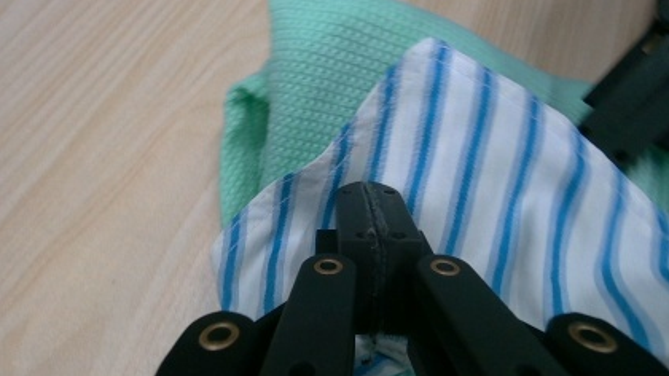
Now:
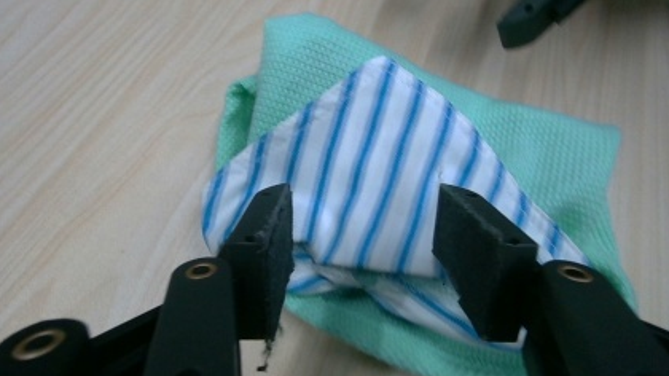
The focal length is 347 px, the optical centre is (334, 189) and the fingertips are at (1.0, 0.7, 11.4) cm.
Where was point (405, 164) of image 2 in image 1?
[477, 191]
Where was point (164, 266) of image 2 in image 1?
[163, 304]
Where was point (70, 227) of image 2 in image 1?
[54, 247]
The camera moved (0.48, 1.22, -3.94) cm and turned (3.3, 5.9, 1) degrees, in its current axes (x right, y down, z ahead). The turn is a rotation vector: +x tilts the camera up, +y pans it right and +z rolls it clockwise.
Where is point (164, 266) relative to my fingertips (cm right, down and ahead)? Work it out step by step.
In image 1: (163, 304)
Lens distortion: small
With the camera's turn undone = (163, 304) rotated by (-3.3, -5.9, -1) degrees = (114, 338)
Parallax in y = 338 - 266 = 72 px
Pixels from centre = 338 - 189 = 149 px
Depth = (focal length * move down - pixels from centre * move ahead) / parallax = (347 * 1.22 - 149 * (-3.94)) / 72 = (423.34 - (-587.06)) / 72 = 1010.4 / 72 = 14.0 cm
Right of the camera = (x - centre x) * depth / focal length = (164 - 334) * 14.0 / 347 = -6.9 cm
Down from the camera = (y - centre y) * depth / focal length = (266 - 189) * 14.0 / 347 = 3.1 cm
Offset = (right, down, depth) - fingertips = (-6.9, 3.1, 14.0) - (1.0, 0.7, 11.4) = (-7.9, 2.4, 2.6) cm
If I closed now, would that point be between the fingertips? no
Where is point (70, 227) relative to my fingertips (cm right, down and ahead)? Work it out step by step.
In image 1: (54, 247)
Lens distortion: small
With the camera's turn undone = (54, 247) rotated by (-3.3, -5.9, -1) degrees = (-13, 280)
Parallax in x = -13 - 70 = -83 px
Pixels from centre = -13 - 334 = -347 px
Depth = (focal length * move right - pixels from centre * move ahead) / parallax = (347 * 0.48 - (-347) * (-3.94)) / (-83) = (166.56 - 1367.18) / (-83) = -1200.62 / (-83) = 14.5 cm
Right of the camera ≈ -11.2 cm
Down from the camera ≈ 1.6 cm
Offset = (right, down, depth) - fingertips = (-11.2, 1.6, 14.5) - (1.0, 0.7, 11.4) = (-12.2, 0.9, 3.1) cm
If I closed now, would that point be between the fingertips? no
